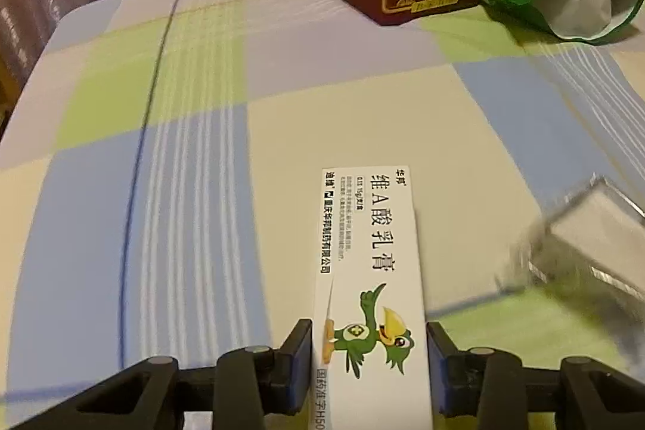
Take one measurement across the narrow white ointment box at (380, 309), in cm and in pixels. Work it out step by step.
Real size: about 3.3 cm
Edges: (314, 311), (423, 308)
Apparent size = sqrt((423 - 314)^2 + (311 - 308)^2) = 109 px
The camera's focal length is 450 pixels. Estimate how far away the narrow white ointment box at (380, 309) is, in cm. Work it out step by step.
Distance from the camera = focal length * real size / apparent size = 450 * 3.3 / 109 = 13.6 cm
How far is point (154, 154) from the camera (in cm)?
23.7
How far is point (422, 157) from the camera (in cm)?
23.4
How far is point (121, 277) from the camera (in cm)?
18.8
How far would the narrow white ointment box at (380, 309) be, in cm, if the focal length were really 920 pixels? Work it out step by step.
Distance from the camera = focal length * real size / apparent size = 920 * 3.3 / 109 = 27.9 cm
